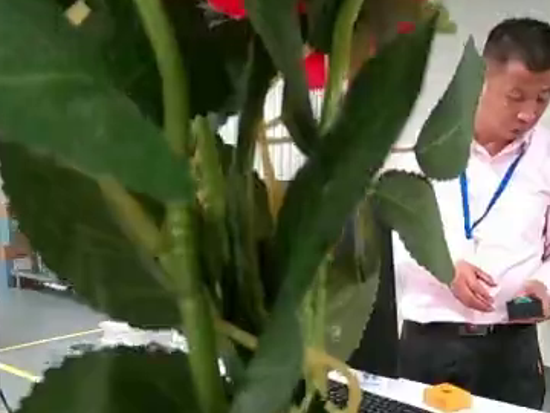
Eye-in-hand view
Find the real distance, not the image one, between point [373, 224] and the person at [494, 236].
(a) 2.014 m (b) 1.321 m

b

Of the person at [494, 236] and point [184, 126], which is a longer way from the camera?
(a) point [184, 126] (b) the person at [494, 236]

b

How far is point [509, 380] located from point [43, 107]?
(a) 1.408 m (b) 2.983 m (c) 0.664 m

a

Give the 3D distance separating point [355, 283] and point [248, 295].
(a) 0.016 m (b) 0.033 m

b

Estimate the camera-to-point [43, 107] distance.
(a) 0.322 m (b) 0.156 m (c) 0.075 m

c

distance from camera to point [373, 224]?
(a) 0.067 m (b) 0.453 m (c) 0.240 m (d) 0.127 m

d

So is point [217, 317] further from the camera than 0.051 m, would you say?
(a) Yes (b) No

a

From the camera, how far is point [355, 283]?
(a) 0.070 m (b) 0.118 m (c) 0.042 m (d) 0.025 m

b

